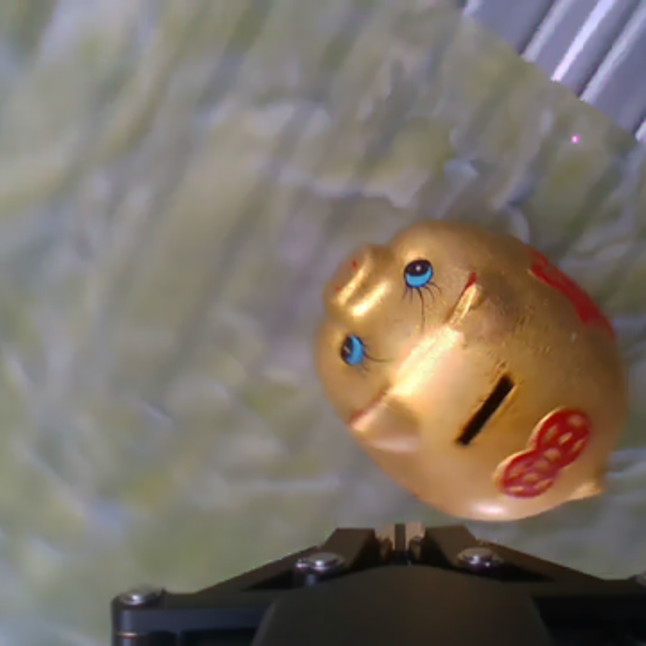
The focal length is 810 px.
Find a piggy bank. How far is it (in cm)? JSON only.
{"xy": [472, 375], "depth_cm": 33.3}
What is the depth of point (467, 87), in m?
0.40
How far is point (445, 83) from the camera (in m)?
0.40
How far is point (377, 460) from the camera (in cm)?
36.1
